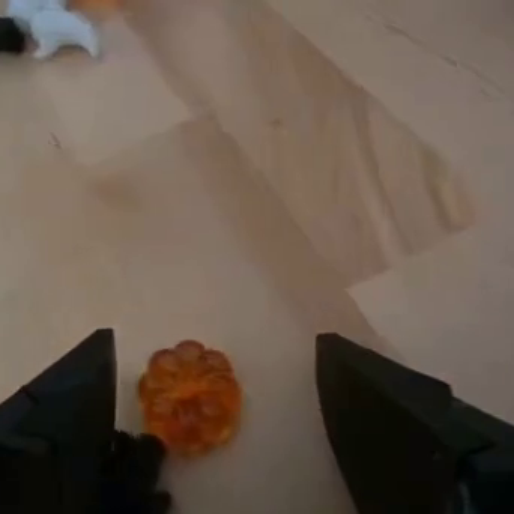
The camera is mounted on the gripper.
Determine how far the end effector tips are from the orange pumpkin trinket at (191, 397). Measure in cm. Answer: Measured at the fingertips, my distance to the orange pumpkin trinket at (191, 397) is 1.4 centimeters.
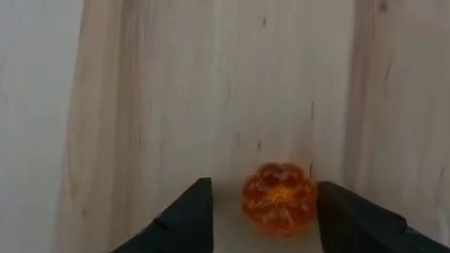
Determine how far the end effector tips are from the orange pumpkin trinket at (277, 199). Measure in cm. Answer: Measured at the fingertips, my distance to the orange pumpkin trinket at (277, 199) is 0.7 centimeters.
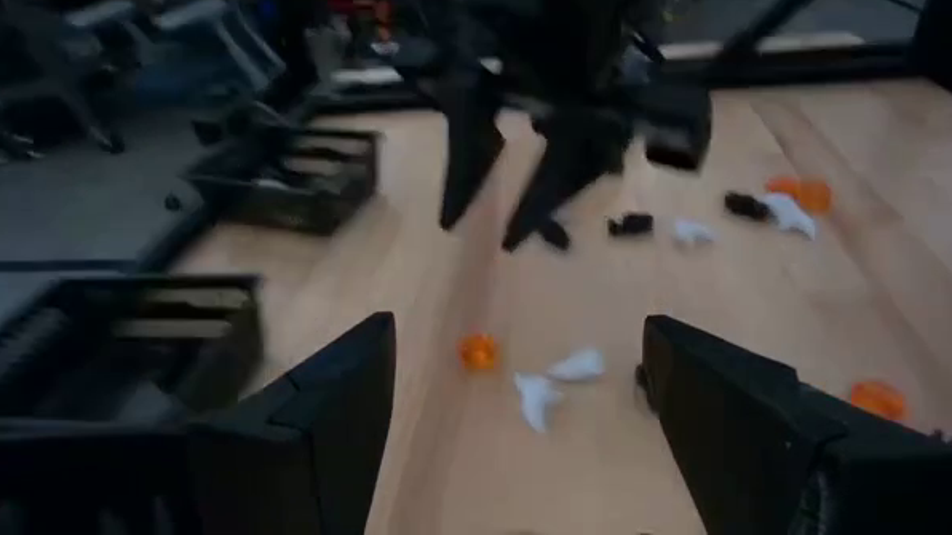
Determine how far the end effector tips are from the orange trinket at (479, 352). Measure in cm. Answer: Measured at the fingertips, my distance to the orange trinket at (479, 352) is 20.7 centimeters.
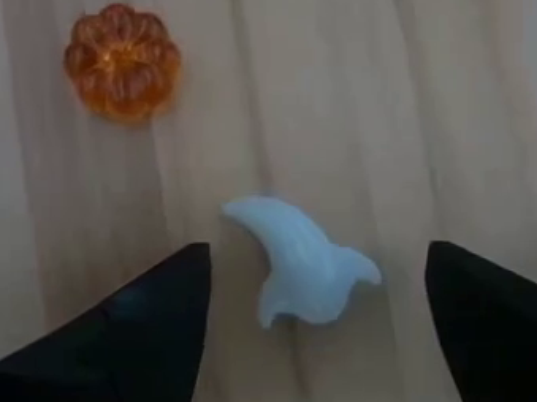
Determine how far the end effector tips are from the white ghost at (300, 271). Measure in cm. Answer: Measured at the fingertips, my distance to the white ghost at (300, 271) is 0.5 centimeters.
